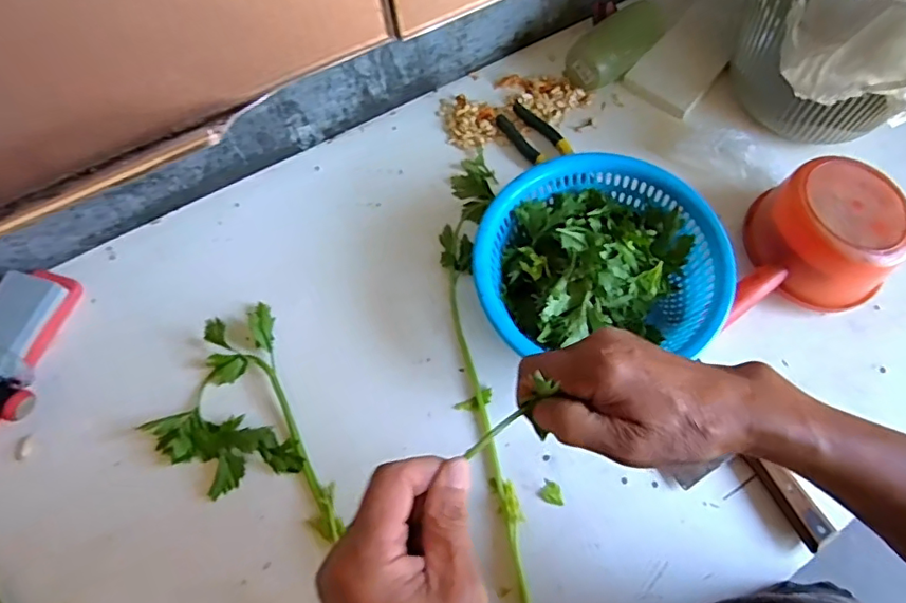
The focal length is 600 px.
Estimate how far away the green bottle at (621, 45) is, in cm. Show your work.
Edges: (572, 85), (656, 4)
Physical span ≈ 16.0 cm
Apparent span = sqrt((656 - 572)^2 + (85 - 4)^2) = 117 px
Distance from the camera = focal length * physical span / apparent span = 600 * 16.0 / 117 = 82.1 cm
